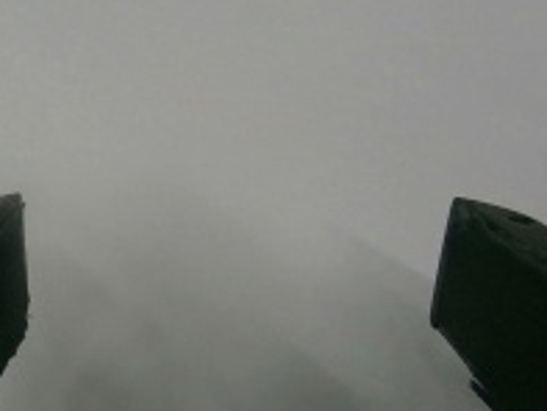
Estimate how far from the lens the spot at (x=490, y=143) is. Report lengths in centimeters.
20.0 centimetres
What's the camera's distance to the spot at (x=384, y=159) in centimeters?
18.9 centimetres
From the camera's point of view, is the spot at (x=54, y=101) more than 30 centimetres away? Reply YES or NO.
NO
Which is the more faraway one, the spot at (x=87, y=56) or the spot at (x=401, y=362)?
the spot at (x=87, y=56)
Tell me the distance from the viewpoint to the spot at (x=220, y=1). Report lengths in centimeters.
22.6 centimetres
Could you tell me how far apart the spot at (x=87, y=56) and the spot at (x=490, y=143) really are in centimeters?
13.2 centimetres
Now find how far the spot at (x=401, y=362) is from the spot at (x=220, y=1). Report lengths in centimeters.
14.6 centimetres
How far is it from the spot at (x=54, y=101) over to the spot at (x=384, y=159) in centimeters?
10.3 centimetres
